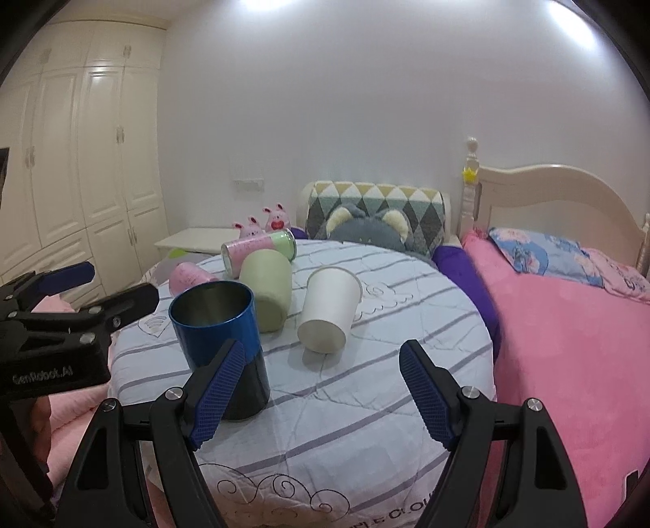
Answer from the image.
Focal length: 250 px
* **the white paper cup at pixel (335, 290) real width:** 56 mm.
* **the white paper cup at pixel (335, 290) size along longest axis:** 104 mm.
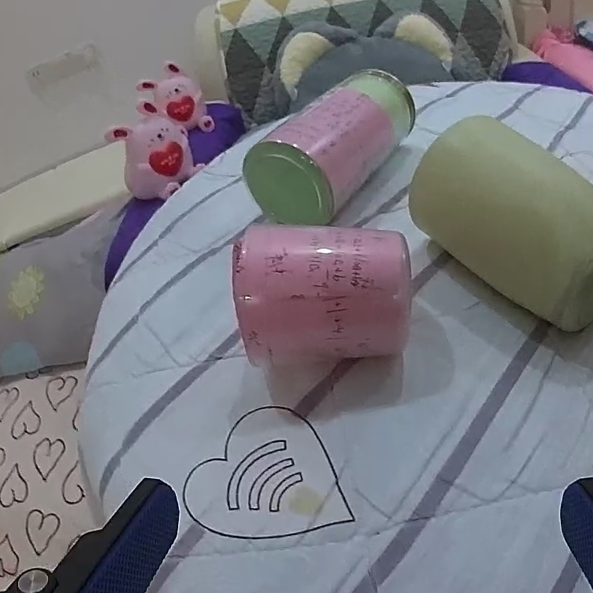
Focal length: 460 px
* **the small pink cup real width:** 70 mm.
